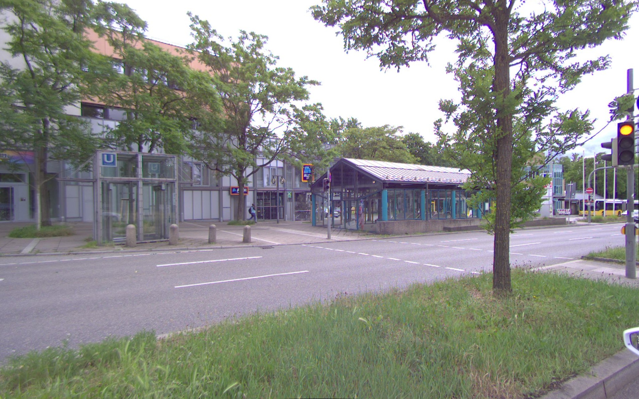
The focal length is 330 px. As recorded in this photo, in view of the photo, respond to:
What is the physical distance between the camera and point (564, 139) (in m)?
4.30

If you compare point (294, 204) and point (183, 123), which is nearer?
point (183, 123)

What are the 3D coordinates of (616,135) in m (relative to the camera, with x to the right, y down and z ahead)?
(6.11, -1.32, 6.79)

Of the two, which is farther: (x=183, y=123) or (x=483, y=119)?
(x=183, y=123)

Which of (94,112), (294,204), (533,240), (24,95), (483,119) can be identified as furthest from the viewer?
(294,204)

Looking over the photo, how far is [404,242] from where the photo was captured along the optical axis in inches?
540

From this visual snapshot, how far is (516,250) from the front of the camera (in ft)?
35.8

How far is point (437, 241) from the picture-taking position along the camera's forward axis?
14.0m

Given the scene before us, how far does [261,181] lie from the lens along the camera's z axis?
32115 millimetres

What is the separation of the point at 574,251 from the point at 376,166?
12.4 meters

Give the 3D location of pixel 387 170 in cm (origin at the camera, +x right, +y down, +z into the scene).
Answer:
(410, -187, 2056)

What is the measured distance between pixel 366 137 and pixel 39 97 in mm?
23408

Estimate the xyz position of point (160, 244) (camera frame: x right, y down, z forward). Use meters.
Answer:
(-6.08, 1.55, 12.37)

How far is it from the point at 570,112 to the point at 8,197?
29138 mm

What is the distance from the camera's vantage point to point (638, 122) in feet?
21.9

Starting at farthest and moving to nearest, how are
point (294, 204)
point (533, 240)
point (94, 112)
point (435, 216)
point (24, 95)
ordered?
point (294, 204) > point (94, 112) > point (435, 216) > point (24, 95) > point (533, 240)

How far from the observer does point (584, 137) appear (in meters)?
4.03

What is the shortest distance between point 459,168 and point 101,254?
11.0m

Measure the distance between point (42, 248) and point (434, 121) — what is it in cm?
1295

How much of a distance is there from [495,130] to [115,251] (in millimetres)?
11780

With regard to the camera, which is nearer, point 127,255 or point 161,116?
point 127,255

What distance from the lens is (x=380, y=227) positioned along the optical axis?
18.4 m

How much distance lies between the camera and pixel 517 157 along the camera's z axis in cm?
454
